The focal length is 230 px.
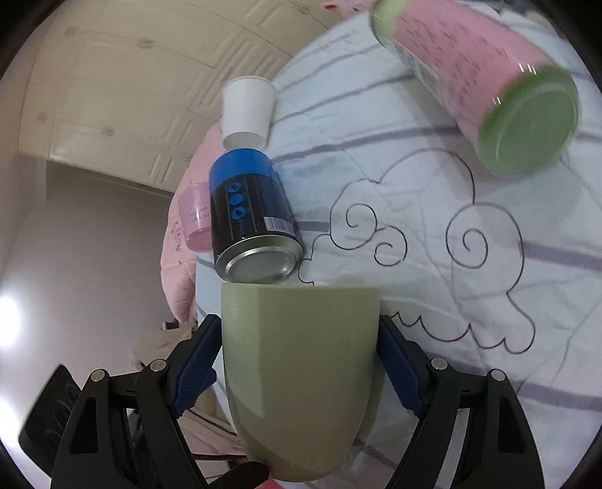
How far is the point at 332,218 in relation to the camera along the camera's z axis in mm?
157

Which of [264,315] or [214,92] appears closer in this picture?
[264,315]

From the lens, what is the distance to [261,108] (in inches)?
9.02

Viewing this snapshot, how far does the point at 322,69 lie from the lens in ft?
0.667

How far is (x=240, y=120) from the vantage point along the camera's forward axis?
0.221 meters

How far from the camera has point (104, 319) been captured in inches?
73.63

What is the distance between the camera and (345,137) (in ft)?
0.525

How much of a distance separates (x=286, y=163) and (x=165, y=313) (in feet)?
9.458

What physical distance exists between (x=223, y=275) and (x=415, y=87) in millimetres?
196

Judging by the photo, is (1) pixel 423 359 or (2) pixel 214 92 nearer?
(1) pixel 423 359

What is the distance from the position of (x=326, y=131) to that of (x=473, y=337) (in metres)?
0.185

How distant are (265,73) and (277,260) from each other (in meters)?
1.857

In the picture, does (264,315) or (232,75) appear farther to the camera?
(232,75)

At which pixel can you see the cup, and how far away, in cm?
(301, 380), 9.1 cm

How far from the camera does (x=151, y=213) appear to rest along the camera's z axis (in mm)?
2855

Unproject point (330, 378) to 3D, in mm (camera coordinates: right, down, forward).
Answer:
(15, 54, 94)

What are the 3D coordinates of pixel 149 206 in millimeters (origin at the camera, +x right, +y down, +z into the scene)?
(-2175, -754, 2865)

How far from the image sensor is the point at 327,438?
3.67 inches
